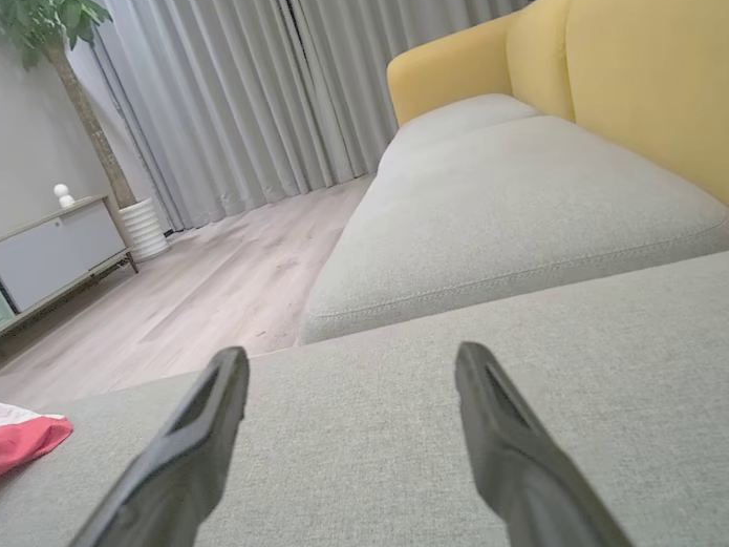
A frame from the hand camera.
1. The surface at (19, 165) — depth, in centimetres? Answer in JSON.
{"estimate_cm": 286.2}
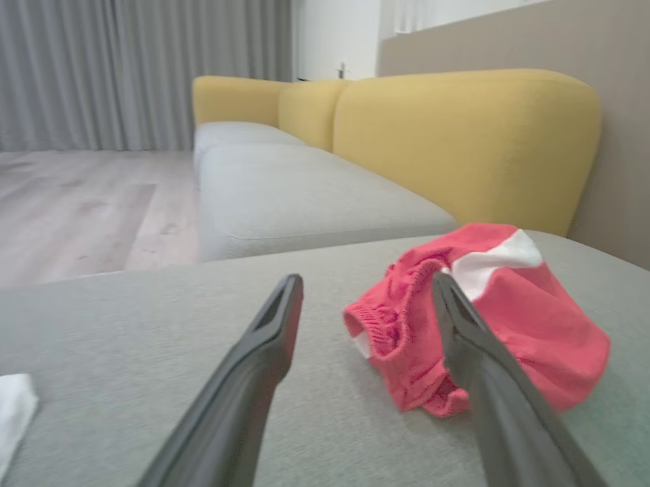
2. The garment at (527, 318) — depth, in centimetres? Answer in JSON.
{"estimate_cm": 21.7}
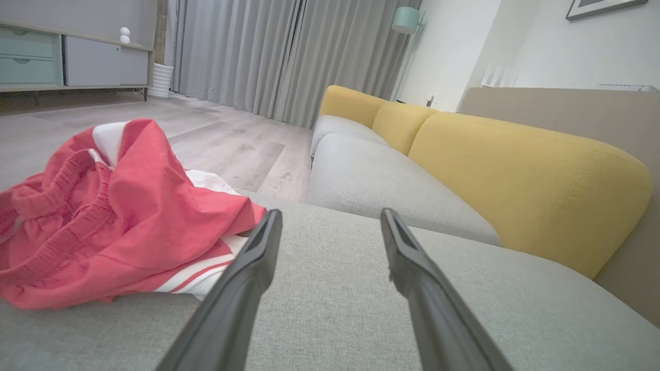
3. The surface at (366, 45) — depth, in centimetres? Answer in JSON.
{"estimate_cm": 330.0}
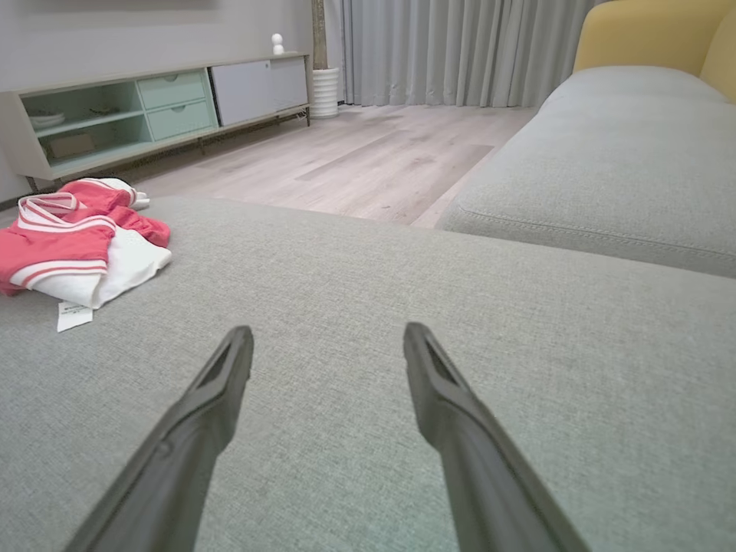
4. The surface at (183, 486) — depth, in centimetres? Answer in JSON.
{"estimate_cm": 6.4}
